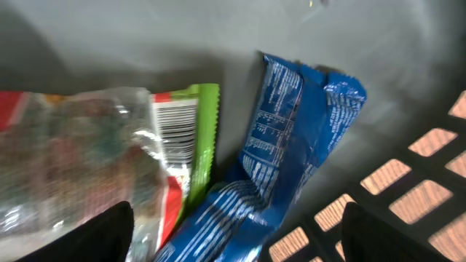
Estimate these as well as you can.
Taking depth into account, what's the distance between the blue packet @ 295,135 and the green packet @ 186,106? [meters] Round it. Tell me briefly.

Just about 0.05 m.

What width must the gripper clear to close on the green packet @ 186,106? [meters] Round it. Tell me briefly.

Approximately 0.03 m.

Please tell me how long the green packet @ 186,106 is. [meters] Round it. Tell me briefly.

It comes to about 0.06 m.

